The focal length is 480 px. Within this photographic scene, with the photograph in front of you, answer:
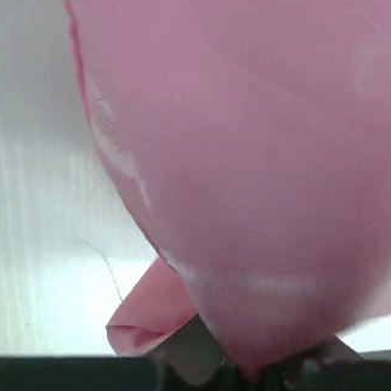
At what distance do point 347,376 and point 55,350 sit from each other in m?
0.224

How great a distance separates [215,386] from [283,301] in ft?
0.166

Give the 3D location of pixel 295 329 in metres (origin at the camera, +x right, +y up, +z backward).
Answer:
(0.019, -0.026, -0.089)

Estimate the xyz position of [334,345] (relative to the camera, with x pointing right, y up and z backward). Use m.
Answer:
(0.024, -0.026, -0.080)

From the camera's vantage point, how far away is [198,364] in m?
0.073

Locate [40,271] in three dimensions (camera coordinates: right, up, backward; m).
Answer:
(-0.065, -0.032, -0.212)

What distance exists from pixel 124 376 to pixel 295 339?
5.7cm

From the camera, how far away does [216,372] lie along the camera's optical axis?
0.066 metres

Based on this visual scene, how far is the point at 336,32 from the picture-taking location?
17.3 cm

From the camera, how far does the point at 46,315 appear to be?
0.732ft

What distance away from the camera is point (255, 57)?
0.176m

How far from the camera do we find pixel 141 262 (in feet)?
0.708

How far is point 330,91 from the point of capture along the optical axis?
17.2cm

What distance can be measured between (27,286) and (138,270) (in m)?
0.047

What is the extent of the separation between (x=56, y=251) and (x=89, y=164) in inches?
1.69

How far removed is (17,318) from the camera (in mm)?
222

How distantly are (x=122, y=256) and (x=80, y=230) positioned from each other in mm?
21

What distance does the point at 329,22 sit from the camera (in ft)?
0.565
